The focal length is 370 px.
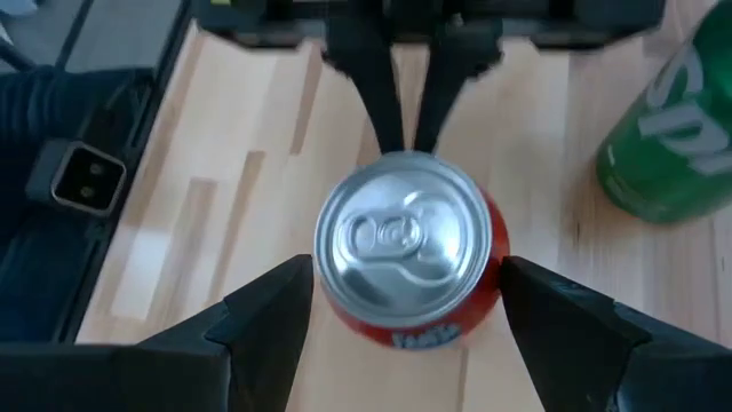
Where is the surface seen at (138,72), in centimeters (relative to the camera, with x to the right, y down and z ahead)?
(-20.5, -12.1, 32.5)

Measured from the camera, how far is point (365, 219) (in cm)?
10.2

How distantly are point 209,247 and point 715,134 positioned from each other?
0.278 meters

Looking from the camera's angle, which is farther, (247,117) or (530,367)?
(247,117)

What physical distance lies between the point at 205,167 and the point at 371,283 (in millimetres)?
234

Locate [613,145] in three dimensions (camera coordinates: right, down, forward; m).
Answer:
(0.130, -0.034, 0.196)

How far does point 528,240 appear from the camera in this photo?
0.217 metres

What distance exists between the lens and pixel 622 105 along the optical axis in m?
0.228

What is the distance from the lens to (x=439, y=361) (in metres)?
0.210

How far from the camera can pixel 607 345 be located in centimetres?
6.3

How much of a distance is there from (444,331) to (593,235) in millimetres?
155

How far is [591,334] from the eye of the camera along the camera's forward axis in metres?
0.067

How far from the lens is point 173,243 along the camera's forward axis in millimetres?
273

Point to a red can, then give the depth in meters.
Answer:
(406, 245), 0.097 meters

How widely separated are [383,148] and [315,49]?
0.560 ft

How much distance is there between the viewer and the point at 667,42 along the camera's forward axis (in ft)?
0.764

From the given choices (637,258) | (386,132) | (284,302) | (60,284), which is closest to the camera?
(284,302)

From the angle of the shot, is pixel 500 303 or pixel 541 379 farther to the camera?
pixel 500 303
